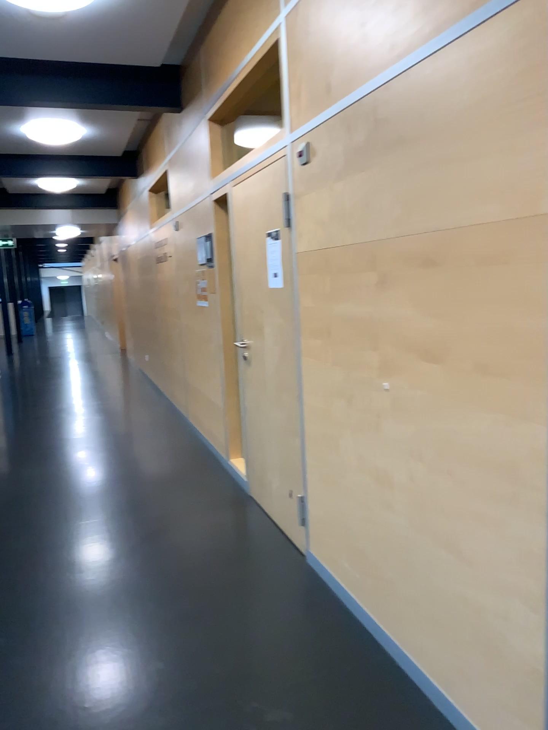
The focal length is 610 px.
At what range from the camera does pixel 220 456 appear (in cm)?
482

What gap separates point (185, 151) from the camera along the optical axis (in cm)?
473

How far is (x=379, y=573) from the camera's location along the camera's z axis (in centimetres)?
233

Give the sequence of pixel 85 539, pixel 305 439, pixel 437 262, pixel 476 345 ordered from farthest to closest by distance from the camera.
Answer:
pixel 85 539 > pixel 305 439 > pixel 437 262 > pixel 476 345

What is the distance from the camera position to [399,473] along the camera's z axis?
6.93 feet

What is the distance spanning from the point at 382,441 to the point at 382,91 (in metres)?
1.20

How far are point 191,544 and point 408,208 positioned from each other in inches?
88.3

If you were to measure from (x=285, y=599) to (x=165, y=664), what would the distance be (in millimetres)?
633

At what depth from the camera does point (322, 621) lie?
2.54 metres

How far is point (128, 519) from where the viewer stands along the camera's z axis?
371 cm

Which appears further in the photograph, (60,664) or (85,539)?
(85,539)

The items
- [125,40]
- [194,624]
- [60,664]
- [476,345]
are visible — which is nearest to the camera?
[476,345]

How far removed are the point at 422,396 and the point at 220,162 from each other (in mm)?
2951

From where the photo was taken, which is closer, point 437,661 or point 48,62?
point 437,661

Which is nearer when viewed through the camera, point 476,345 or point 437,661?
point 476,345

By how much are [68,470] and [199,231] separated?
209 cm

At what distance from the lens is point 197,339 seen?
498cm

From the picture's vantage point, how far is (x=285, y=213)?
2914 millimetres

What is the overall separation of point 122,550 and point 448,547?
2015 mm

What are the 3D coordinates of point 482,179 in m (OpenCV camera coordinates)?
(0.54, -0.46, 1.56)

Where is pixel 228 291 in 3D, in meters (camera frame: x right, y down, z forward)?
(-0.30, -0.44, 4.07)

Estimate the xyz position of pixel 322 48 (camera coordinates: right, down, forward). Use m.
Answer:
(0.20, -1.23, 2.41)

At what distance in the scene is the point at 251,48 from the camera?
3135 mm
